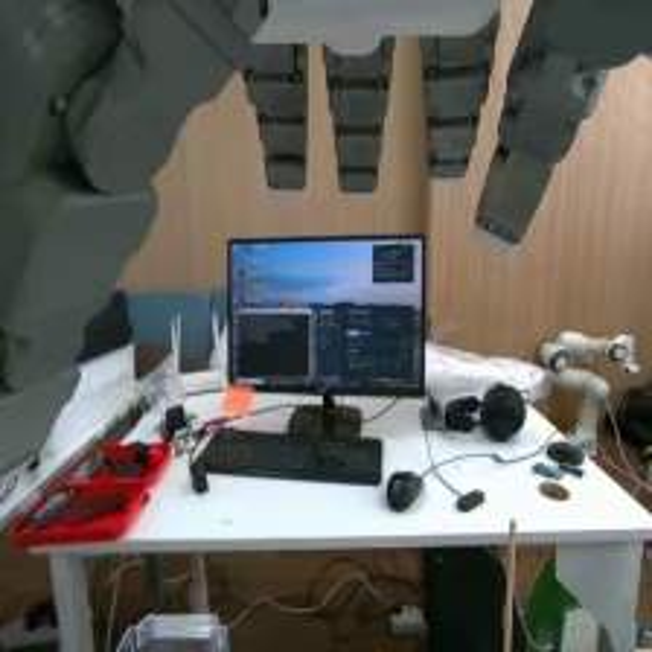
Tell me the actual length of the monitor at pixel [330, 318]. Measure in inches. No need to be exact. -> 21 in or so.
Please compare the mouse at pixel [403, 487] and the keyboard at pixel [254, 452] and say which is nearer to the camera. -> The mouse, I think.
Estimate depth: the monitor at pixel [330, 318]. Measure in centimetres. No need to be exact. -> Maybe 108 cm.
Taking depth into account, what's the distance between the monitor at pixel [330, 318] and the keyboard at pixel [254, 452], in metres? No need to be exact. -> Looks like 0.33 m.
